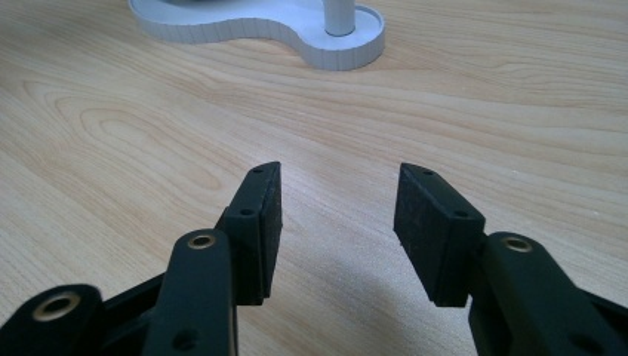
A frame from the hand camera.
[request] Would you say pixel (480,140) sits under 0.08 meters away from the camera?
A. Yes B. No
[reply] B
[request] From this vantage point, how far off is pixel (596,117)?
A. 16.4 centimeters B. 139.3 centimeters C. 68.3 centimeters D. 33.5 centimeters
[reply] A
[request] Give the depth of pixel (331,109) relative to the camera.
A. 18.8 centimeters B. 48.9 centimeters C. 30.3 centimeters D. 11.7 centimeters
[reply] A
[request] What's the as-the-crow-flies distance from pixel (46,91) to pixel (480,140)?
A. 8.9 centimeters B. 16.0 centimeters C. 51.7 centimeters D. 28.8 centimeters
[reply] D
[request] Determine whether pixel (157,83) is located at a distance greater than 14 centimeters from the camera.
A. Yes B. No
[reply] A
